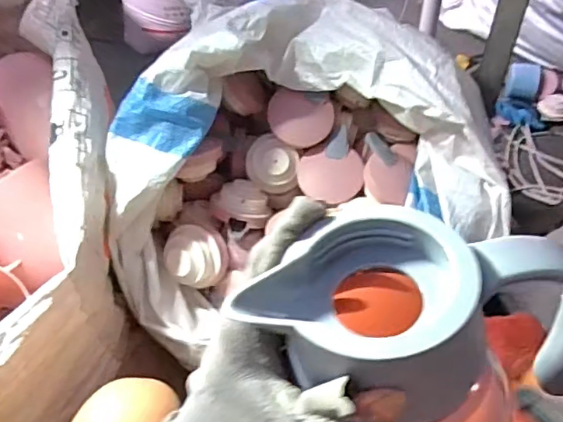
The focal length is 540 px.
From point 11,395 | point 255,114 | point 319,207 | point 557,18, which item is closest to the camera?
point 319,207

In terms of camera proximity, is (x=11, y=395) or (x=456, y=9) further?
(x=456, y=9)

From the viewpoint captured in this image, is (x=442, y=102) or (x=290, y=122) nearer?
(x=442, y=102)

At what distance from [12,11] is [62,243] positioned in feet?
1.972

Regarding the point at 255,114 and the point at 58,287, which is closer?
the point at 58,287

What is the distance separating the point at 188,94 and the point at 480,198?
1.193 ft

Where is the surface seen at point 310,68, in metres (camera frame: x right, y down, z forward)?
(0.037, -0.179, 0.679)

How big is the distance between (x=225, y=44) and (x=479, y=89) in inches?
12.15

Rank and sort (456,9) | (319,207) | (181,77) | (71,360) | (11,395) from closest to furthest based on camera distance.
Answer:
1. (319,207)
2. (11,395)
3. (71,360)
4. (181,77)
5. (456,9)

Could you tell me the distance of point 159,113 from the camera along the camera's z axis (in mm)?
622

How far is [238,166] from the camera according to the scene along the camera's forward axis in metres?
0.764

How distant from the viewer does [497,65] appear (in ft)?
2.071

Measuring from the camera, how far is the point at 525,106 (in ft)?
4.620

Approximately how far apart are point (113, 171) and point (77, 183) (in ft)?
0.259

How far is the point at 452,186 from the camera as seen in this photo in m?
0.644

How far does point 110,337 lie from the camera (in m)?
0.605

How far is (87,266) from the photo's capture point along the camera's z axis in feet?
1.736

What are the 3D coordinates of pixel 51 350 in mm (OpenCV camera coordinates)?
(-214, 130, 505)

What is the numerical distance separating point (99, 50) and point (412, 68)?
1135 mm

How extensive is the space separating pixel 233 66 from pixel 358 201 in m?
0.234

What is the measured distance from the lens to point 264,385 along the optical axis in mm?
239

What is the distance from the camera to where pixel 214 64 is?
2.056 feet

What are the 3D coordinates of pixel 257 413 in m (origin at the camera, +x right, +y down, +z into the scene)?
(-0.011, 0.087, 0.232)
